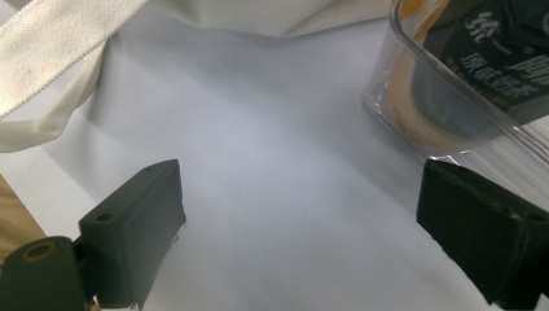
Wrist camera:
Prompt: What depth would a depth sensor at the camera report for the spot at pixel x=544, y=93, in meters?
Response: 0.075

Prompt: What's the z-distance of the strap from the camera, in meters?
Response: 0.111

